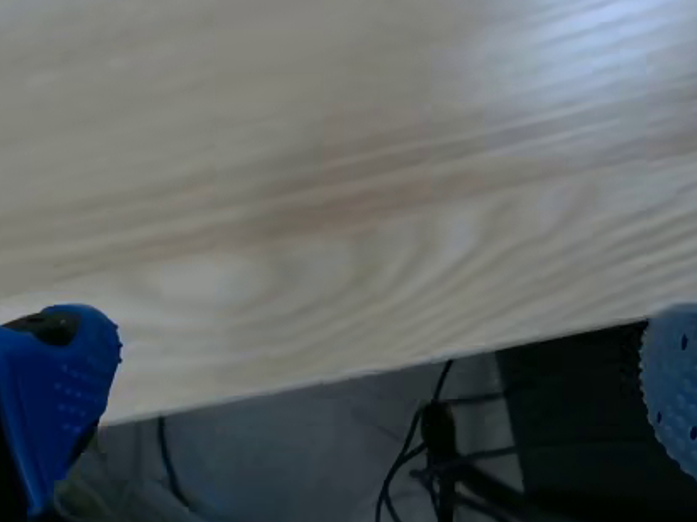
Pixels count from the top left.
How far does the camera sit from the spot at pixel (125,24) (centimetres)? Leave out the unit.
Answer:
17.5
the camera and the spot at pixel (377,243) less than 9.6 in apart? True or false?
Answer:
true
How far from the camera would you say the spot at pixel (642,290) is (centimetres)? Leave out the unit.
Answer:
15.5
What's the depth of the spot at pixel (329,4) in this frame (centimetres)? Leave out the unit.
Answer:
17.2
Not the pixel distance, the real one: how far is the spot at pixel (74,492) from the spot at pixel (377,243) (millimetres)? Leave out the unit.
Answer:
893
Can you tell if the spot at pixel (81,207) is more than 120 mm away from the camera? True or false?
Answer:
true
